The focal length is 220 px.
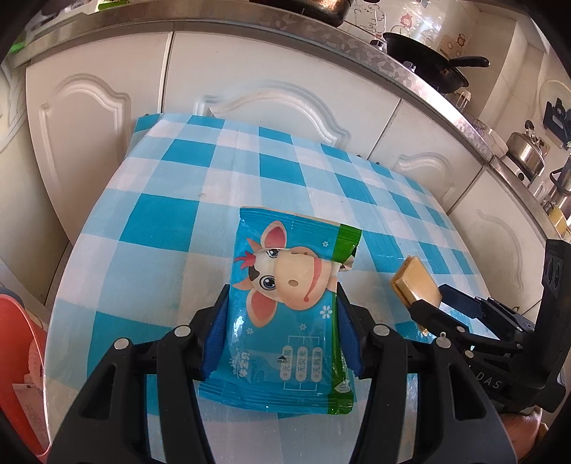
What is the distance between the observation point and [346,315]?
9.2cm

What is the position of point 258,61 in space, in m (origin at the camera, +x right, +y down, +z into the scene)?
(-0.036, -0.261, 0.257)

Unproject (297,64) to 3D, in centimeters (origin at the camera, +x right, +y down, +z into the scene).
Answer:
(2.3, -26.2, 26.6)

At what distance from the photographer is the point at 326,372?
87 millimetres

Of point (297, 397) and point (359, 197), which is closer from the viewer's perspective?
point (297, 397)

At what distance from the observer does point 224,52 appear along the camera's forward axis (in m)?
0.24

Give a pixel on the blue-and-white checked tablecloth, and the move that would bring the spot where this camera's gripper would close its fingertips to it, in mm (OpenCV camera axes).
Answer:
(171, 221), offset (-87, -44, 26)

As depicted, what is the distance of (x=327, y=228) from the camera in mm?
130

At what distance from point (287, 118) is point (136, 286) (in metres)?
0.34

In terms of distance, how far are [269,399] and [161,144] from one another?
0.27m

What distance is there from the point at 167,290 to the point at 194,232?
0.170 feet

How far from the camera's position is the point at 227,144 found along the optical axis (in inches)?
10.42

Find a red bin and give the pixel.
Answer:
(18, 361)

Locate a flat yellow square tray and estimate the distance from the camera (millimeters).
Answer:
(415, 284), 159 millimeters

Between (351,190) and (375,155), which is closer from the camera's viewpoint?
(351,190)

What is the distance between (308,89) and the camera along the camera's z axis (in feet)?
0.98

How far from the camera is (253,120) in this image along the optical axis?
33.3 centimetres

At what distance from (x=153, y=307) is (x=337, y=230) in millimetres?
122

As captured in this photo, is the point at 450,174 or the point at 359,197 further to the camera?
the point at 450,174

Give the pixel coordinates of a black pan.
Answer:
(424, 64)

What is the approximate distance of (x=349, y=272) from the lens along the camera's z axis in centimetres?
18.5
